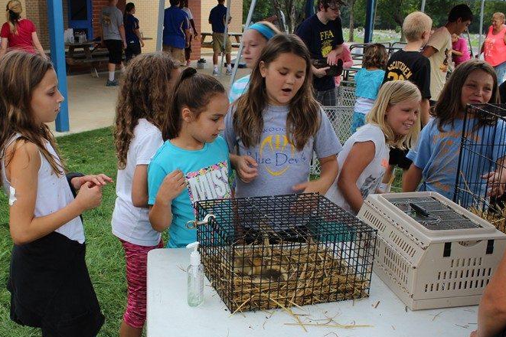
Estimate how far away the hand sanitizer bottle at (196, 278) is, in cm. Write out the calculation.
Opposite edges: (194, 242), (195, 306)
Real size ≈ 21.6 cm
Size in pixels = sqrt((195 - 194)^2 + (306 - 242)^2) = 64 px
Focal length ≈ 560 px
Distance from the camera = focal length * real size / size in pixels = 560 * 21.6 / 64 = 189.0 cm
